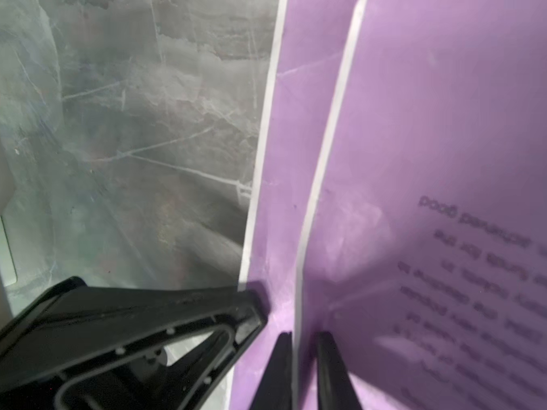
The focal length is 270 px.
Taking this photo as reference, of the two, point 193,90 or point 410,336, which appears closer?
point 410,336

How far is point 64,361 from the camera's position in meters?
0.10

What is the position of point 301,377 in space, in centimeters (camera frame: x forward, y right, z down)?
(9.4, 1.0, 5.4)

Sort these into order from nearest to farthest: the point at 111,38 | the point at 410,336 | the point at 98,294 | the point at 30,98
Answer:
1. the point at 410,336
2. the point at 98,294
3. the point at 111,38
4. the point at 30,98

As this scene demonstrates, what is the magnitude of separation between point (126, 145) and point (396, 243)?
0.514 feet

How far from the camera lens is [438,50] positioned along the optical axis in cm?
6.8

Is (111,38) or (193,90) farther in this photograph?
(111,38)

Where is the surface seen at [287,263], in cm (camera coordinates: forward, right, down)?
(12.0, 0.7, 2.4)

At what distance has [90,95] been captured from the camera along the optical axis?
174mm

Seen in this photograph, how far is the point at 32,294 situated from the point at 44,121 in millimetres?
178

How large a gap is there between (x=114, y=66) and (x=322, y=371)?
0.574 feet

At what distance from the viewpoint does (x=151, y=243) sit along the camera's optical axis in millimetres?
175

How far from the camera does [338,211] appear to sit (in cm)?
9.5

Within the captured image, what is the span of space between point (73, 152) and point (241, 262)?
0.15 metres

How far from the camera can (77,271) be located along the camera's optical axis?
23.6 cm

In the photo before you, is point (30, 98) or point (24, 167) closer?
point (30, 98)

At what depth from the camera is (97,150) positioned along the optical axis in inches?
7.24

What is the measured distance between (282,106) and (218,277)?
9.2 centimetres

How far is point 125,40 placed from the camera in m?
0.15

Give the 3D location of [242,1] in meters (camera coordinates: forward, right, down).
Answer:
(0.107, -0.012, -0.077)

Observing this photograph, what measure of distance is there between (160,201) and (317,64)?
0.372 ft

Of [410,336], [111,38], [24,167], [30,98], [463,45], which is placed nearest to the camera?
[463,45]

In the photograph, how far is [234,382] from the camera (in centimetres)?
15.9
